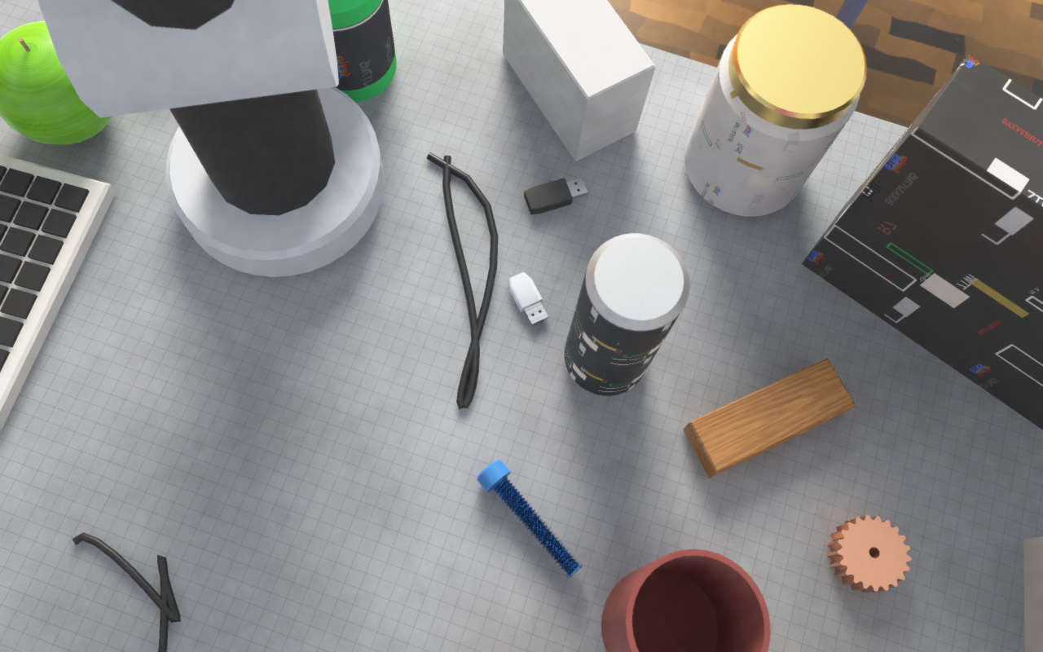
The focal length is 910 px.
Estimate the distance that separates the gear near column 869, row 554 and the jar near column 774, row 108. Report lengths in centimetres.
around 26.2cm
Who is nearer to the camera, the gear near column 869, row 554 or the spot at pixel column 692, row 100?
the gear near column 869, row 554
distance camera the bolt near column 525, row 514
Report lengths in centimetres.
around 53.4cm
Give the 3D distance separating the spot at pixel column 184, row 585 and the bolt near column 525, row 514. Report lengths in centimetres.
around 20.1cm
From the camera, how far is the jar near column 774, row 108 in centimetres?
around 50.6cm
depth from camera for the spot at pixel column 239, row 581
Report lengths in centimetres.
around 52.8cm
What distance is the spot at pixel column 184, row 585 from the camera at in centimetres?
around 52.6cm
